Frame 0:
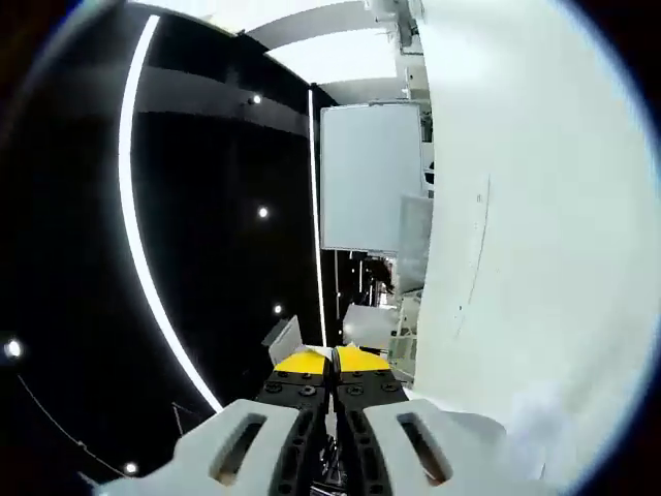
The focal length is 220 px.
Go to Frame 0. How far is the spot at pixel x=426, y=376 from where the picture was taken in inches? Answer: around 20.8 inches
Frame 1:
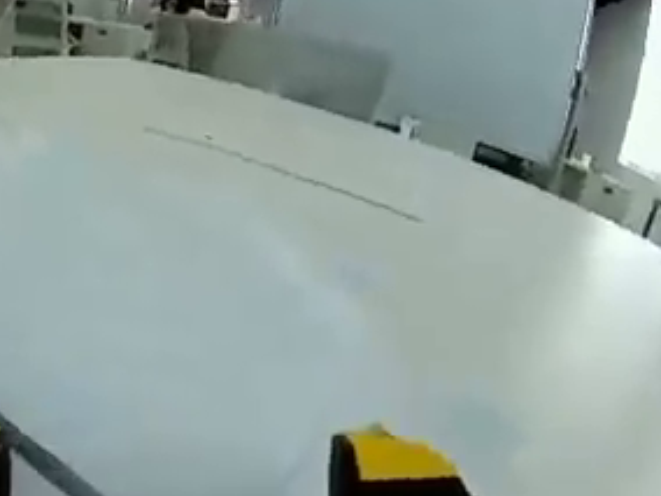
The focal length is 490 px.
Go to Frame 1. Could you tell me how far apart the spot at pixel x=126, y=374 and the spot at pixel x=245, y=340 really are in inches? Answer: around 2.2 inches
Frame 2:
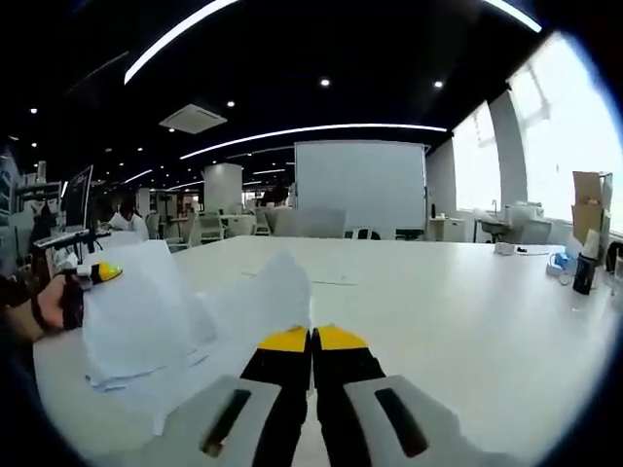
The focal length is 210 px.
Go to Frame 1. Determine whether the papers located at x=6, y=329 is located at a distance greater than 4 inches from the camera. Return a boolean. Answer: true
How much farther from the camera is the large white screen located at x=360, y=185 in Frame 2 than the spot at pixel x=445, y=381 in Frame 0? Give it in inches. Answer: 37.1 inches
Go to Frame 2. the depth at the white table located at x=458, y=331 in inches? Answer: around 8.8 inches
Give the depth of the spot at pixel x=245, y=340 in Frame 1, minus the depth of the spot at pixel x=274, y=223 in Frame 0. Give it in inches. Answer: -124.3 inches
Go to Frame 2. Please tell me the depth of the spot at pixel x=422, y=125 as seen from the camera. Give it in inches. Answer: around 133.1 inches
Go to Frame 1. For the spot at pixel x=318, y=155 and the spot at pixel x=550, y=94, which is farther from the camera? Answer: the spot at pixel x=550, y=94
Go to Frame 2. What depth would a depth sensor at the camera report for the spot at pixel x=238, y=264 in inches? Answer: around 24.1 inches
